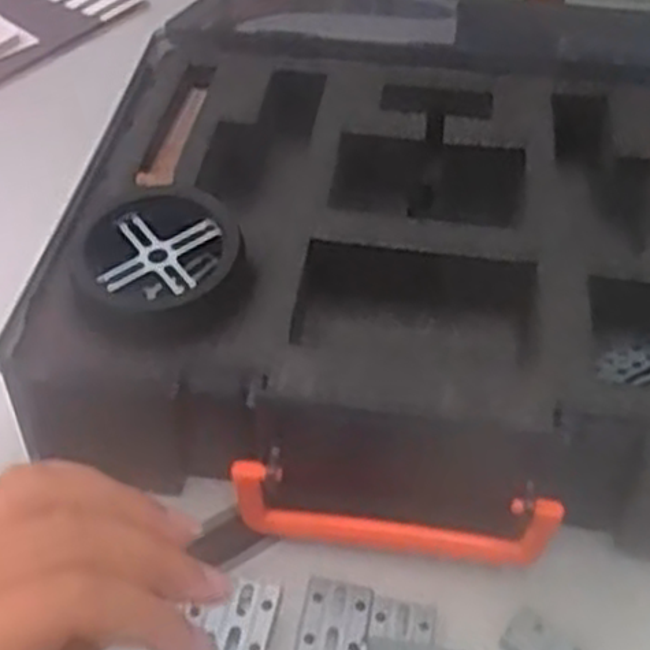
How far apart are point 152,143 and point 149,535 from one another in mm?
222

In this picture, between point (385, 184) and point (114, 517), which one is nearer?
point (114, 517)

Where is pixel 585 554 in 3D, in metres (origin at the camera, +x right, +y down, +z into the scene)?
(0.103, 0.090, 0.397)

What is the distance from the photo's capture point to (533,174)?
0.450 metres

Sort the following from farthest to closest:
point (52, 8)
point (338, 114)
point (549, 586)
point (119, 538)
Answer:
point (52, 8) > point (338, 114) > point (549, 586) > point (119, 538)

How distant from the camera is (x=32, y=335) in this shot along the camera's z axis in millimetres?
367

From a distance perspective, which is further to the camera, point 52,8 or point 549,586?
point 52,8

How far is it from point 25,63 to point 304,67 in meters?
0.216

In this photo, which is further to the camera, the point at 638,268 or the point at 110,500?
the point at 638,268

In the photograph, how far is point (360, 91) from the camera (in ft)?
1.589

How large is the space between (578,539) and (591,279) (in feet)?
0.340

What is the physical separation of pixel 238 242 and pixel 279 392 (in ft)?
0.218

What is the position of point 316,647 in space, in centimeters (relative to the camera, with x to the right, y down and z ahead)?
(-0.2, 11.2, 36.2)

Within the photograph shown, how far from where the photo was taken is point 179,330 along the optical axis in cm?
38.0

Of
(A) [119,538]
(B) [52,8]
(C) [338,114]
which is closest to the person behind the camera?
(A) [119,538]

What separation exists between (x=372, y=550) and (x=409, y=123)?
0.200 m

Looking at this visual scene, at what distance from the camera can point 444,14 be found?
2.267 ft

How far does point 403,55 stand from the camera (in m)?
0.503

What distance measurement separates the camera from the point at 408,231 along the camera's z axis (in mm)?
409

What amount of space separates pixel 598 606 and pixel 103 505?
197 millimetres

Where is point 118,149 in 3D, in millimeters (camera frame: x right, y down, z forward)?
(-95, -81, 453)

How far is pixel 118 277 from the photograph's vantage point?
0.374m

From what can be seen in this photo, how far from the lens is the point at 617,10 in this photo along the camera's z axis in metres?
0.683
